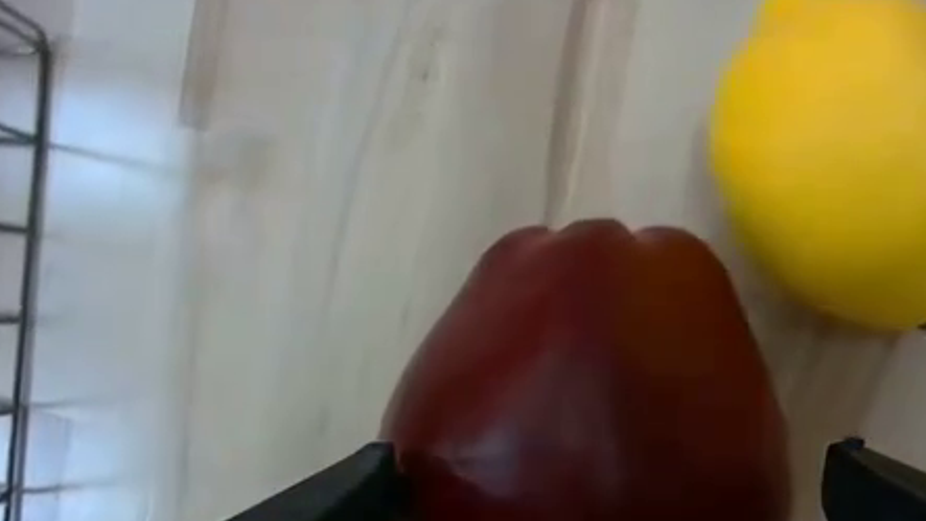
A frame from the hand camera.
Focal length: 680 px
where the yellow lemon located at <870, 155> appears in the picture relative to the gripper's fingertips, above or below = above
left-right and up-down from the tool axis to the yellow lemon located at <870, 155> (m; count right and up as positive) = 0.042, 0.048
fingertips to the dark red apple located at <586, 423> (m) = 0.014
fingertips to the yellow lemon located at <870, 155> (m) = 0.067
